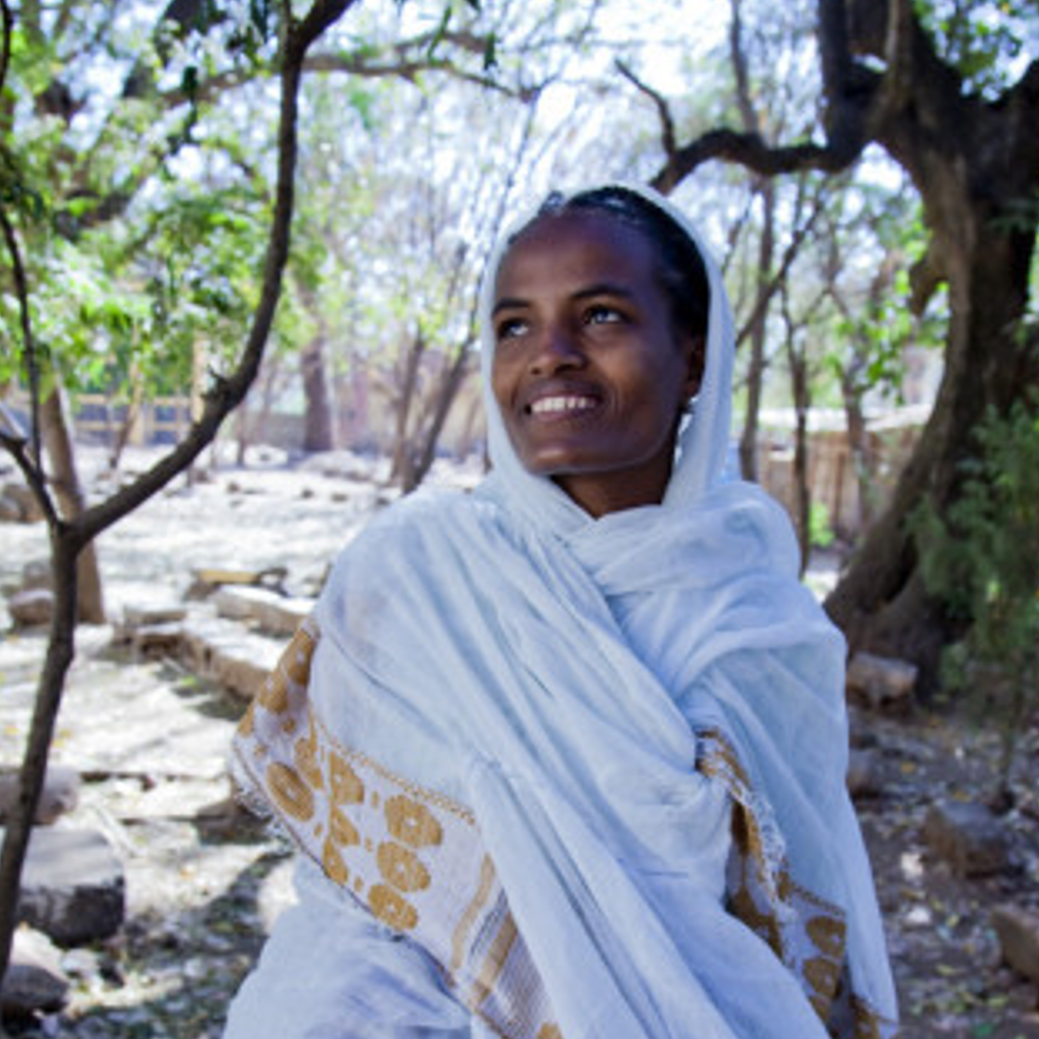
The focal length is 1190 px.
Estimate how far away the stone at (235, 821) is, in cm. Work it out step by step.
Edges: (192, 819), (268, 819)
Physical size: about 36.9 cm
Size in pixels = 268 - 192 = 76 px
Depth = focal length * physical size / size in pixels = 1190 * 36.9 / 76 = 577.8 cm
